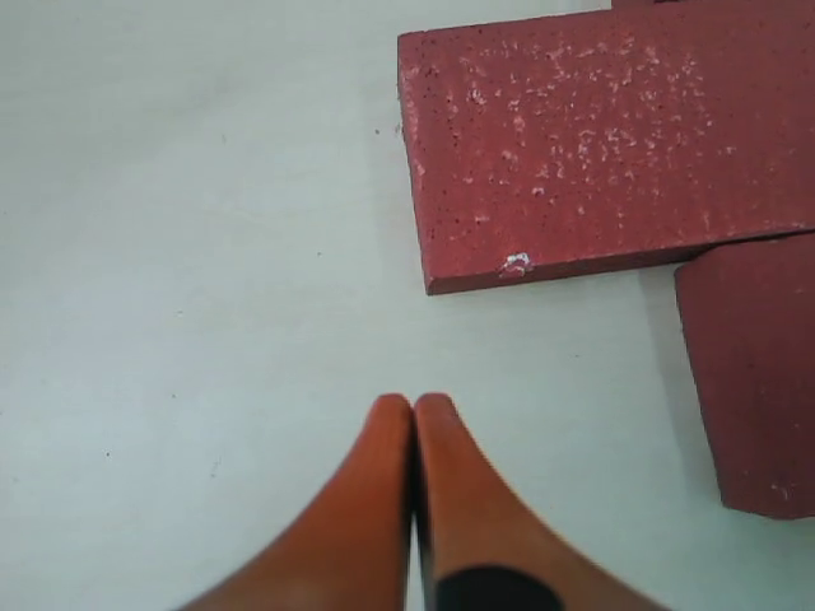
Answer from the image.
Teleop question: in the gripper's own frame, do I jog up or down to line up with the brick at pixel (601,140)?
up

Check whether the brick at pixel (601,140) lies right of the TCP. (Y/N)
Y

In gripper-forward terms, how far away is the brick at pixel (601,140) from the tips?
approximately 19.4 cm

